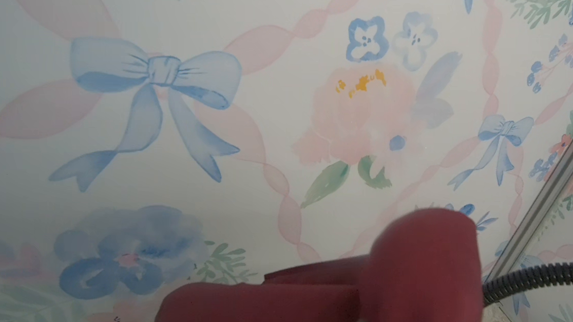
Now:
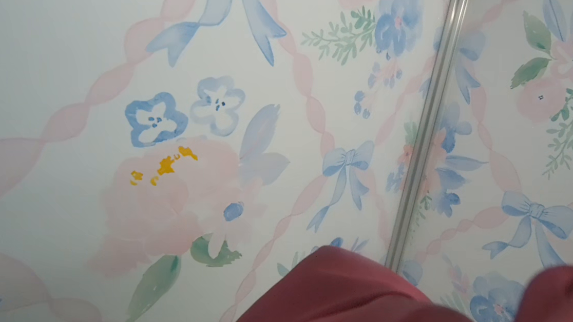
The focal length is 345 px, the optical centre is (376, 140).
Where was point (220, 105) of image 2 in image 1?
[415, 40]
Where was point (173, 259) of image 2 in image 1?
[345, 166]
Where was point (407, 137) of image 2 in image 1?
[568, 126]
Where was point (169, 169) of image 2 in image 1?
[363, 87]
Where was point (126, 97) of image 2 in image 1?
[352, 13]
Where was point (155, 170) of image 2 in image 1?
[354, 84]
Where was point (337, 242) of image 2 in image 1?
[468, 208]
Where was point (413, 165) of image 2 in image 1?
[565, 159]
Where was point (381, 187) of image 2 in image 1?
[525, 170]
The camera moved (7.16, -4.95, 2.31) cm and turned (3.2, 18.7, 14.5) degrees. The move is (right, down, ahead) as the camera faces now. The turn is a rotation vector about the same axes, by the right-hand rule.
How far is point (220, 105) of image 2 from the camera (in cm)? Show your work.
Same point in image 1: (415, 40)
Lens distortion: small, but non-square pixels can throw off triangulation
Depth by eye ≈ 44.1 cm
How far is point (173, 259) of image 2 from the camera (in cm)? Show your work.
Same point in image 1: (345, 166)
Lens distortion: small, but non-square pixels can throw off triangulation
Depth by eye ≈ 44.9 cm
